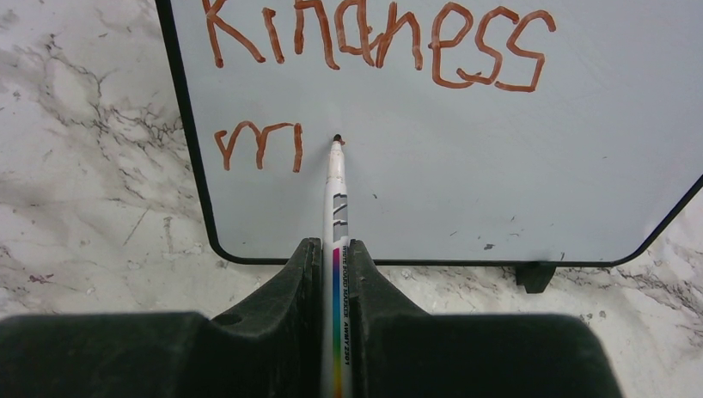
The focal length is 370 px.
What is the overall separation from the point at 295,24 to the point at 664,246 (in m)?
0.353

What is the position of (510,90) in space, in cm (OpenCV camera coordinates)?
(7.6, -5.2, 17.8)

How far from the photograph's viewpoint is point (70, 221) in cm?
25.7

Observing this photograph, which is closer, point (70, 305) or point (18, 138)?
point (70, 305)

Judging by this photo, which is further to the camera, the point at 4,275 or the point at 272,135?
the point at 4,275

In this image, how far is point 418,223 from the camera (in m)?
0.233

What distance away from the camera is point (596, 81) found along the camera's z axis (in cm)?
17.6

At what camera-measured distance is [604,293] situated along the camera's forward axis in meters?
0.298

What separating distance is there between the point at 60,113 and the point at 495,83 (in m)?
0.301

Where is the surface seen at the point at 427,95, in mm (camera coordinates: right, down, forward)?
(36, -49, 178)

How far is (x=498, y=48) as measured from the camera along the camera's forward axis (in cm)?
16.4

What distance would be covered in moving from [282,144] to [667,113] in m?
0.198

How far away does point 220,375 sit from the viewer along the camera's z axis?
40mm

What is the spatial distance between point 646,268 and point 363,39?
312 mm

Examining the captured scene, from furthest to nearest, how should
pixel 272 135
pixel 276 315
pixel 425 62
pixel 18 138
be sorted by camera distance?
pixel 18 138
pixel 272 135
pixel 425 62
pixel 276 315

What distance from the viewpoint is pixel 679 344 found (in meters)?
0.296

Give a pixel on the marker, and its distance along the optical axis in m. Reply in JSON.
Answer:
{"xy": [337, 207], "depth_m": 0.152}

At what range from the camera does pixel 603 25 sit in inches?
6.27
